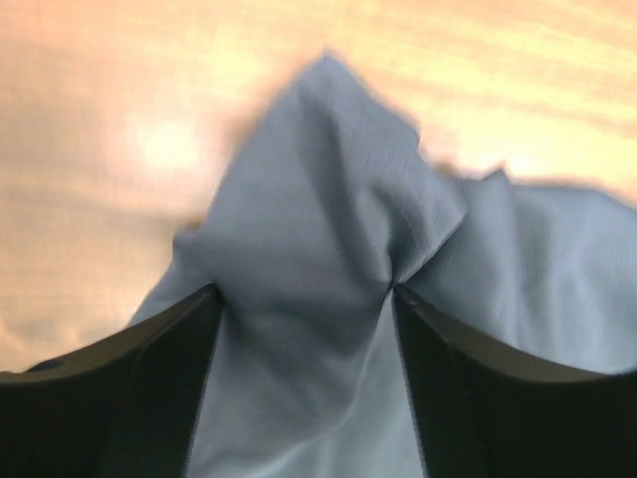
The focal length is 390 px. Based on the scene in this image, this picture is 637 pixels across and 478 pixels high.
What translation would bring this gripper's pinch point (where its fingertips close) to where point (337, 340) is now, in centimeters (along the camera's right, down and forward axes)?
(1.3, 1.9, 0.3)

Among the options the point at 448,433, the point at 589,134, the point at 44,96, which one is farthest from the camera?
the point at 589,134

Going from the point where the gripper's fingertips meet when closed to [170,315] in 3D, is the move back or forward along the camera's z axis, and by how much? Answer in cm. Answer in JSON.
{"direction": "back", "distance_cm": 3.9}

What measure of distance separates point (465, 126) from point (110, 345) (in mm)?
142

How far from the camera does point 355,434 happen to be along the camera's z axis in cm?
16.9

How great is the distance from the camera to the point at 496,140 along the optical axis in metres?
0.157

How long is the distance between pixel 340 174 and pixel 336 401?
9.0cm

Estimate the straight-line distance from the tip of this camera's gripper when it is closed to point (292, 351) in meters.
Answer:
0.024

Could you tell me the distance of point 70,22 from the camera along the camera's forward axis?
131 mm

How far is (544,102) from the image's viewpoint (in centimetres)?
15.6

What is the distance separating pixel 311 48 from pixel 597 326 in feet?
0.567

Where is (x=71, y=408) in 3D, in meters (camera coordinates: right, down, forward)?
(-0.040, 0.027, 0.062)

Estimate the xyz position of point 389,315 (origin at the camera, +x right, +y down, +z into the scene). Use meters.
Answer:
(0.028, 0.029, 0.160)

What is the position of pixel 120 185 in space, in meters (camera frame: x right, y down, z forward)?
(-0.074, -0.022, 0.144)

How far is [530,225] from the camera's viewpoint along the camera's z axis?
0.161 m

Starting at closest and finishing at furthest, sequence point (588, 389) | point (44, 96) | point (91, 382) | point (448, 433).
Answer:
point (588, 389) → point (91, 382) → point (448, 433) → point (44, 96)

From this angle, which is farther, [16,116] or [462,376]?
[16,116]

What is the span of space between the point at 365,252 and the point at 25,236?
0.127 m

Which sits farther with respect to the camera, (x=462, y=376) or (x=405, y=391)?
(x=405, y=391)

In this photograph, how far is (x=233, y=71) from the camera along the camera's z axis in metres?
0.140

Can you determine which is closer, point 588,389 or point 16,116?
point 588,389

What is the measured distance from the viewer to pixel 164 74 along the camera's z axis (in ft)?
0.452

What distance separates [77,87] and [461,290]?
15.9 cm

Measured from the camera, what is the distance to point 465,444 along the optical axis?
79 millimetres

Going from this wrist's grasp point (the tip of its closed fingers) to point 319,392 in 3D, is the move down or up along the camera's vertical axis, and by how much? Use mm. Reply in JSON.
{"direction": "down", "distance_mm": 41}

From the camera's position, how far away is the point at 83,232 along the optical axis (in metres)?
0.146
